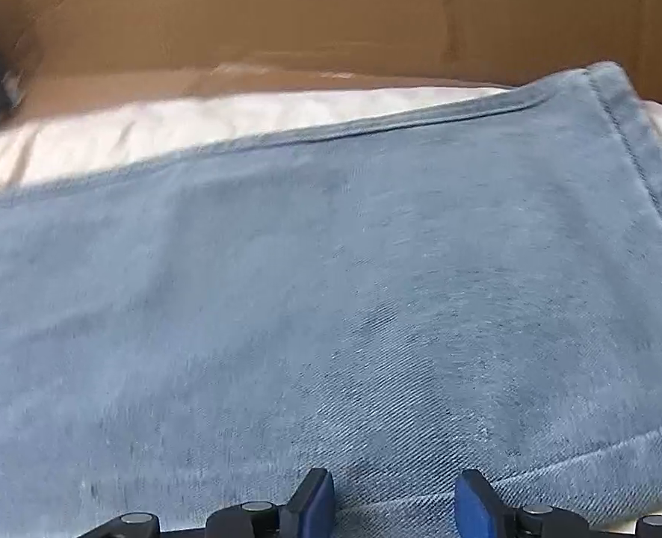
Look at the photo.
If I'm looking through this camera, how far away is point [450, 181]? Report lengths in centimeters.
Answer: About 24.2 centimeters
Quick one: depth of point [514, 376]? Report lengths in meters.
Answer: About 0.169 meters
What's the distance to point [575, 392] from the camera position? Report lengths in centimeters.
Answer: About 15.9 centimeters
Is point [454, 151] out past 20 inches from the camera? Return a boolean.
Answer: False
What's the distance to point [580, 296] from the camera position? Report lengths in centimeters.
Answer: About 18.3 centimeters
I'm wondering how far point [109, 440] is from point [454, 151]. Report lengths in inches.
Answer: About 7.6 inches
